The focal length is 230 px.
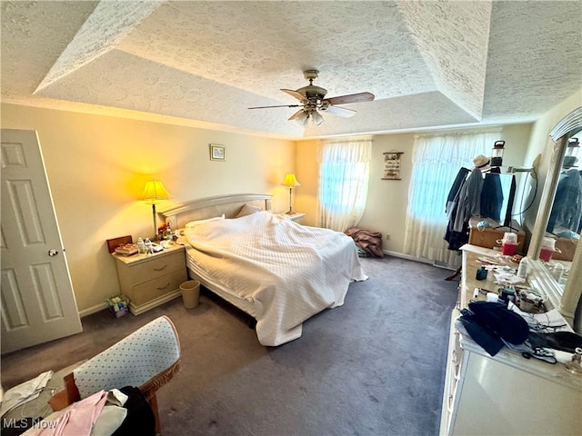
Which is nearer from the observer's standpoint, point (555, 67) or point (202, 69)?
point (555, 67)

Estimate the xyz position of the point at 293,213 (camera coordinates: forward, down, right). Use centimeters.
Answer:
(521, -9, 5)

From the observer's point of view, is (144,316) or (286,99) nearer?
(144,316)

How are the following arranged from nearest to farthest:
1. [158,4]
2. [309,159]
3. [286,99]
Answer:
[158,4], [286,99], [309,159]

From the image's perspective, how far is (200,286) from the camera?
3.10 metres

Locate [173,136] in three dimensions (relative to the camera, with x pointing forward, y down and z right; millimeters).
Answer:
(3193, -1130, -1635)

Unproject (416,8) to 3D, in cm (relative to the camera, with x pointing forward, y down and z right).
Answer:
(117, -107, 64)

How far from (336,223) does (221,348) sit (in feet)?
11.5

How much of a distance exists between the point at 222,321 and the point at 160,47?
2.62 m

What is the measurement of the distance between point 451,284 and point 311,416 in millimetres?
2853

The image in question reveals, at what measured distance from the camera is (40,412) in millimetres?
1463

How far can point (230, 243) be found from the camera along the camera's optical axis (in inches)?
115

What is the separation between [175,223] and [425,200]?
4.04 m

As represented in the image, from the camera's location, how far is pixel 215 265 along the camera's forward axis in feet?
8.54

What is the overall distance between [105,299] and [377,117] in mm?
4474

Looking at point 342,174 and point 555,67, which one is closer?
point 555,67

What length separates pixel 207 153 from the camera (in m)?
3.62

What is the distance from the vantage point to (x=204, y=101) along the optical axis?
271 centimetres

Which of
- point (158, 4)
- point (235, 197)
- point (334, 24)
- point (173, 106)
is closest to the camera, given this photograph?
point (158, 4)

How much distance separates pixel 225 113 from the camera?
3057 millimetres

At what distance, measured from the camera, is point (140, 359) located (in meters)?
1.23

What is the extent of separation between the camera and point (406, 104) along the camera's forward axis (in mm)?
3107

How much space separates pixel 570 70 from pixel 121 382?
304 centimetres
